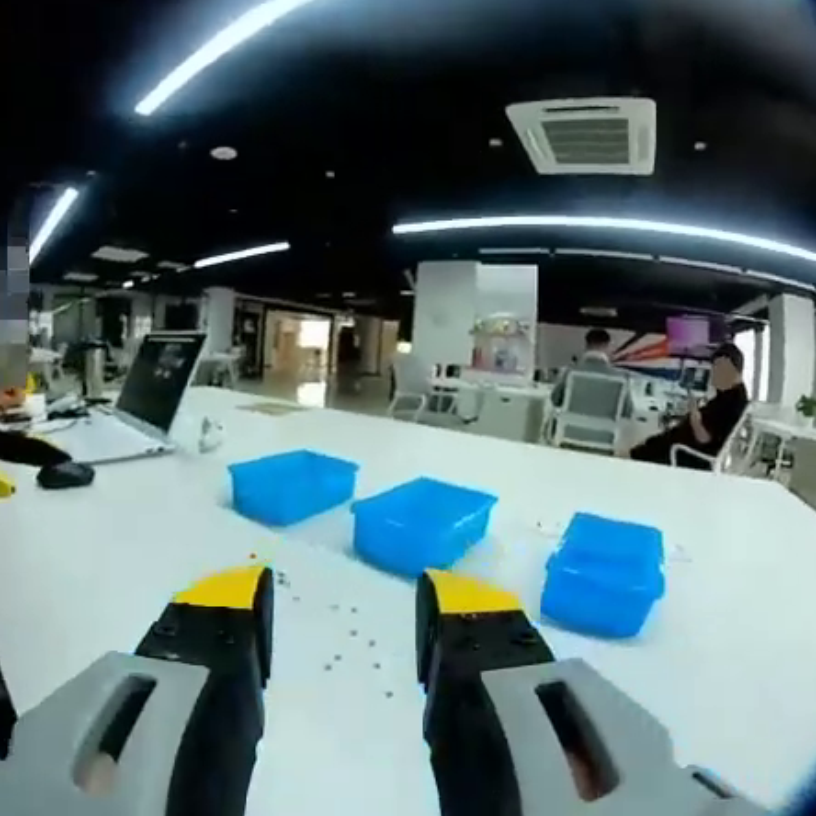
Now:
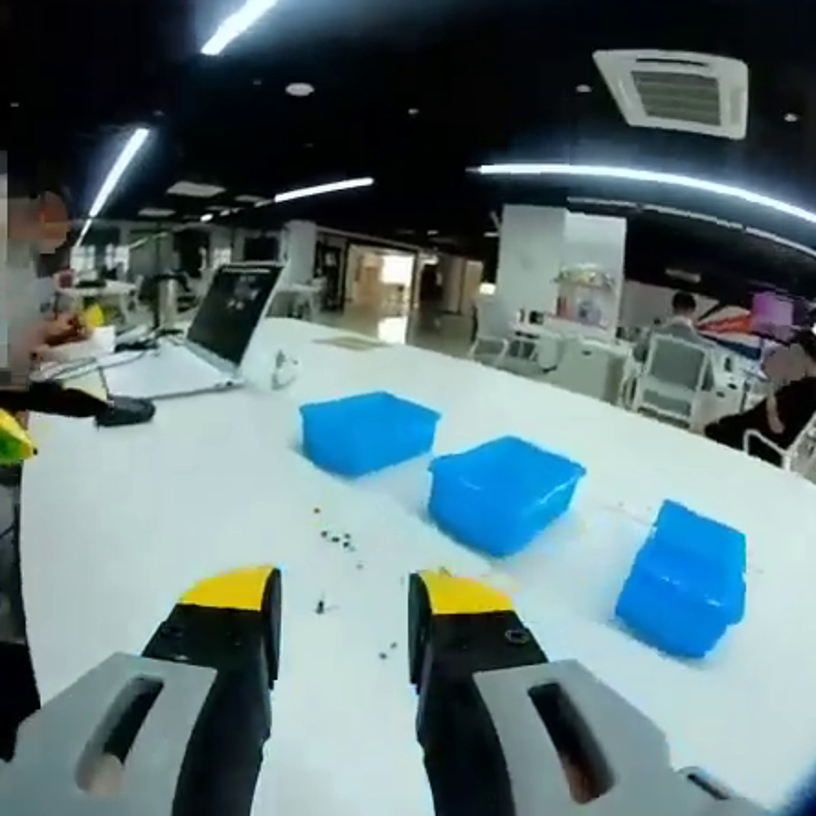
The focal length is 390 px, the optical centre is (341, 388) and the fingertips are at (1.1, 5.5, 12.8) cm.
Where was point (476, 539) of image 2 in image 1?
[399, 567]
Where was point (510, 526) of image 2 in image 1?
[430, 553]
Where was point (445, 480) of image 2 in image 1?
[367, 520]
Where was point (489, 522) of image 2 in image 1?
[411, 552]
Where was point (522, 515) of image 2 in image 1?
[441, 543]
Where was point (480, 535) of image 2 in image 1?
[403, 563]
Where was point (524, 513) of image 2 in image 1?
[443, 541]
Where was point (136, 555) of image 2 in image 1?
[91, 603]
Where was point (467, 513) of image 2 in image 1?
[390, 546]
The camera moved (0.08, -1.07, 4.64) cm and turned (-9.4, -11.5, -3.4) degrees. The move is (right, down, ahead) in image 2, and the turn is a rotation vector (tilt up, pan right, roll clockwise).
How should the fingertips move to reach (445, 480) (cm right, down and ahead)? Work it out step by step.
Same point in image 1: (367, 520)
Lens distortion: too large to triangulate
Depth by eye: about 35.9 cm
Right of the camera: about 10.0 cm
Down from the camera: about 8.9 cm
Offset = (right, down, depth) - fingertips = (10.0, 8.9, 35.9) - (1.1, 5.5, 12.8) = (8.9, 3.4, 23.1) cm
Would closing now pinch that exact spot? no
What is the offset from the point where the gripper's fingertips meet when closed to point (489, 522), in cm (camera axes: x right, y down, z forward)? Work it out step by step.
Same point in image 1: (411, 552)
Lens distortion: large, but it mostly cancels out here
With the camera's turn undone = (411, 552) rotated by (9.4, 11.5, 3.4) degrees = (481, 494)
Parallax in y = 494 - 522 = -28 px
Pixels from centre = 494 - 388 = 106 px
Depth = (focal length * move down - pixels from centre * move ahead) / parallax = (390 * (-1.07) - 106 * 4.64) / (-28) = (-417.3 - 491.84) / (-28) = -909.14 / (-28) = 32.5 cm
Right of the camera: about 13.6 cm
Down from the camera: about 12.3 cm
Offset = (right, down, depth) - fingertips = (13.6, 12.3, 32.5) - (1.1, 5.5, 12.8) = (12.5, 6.8, 19.7) cm
Would closing now pinch that exact spot? no
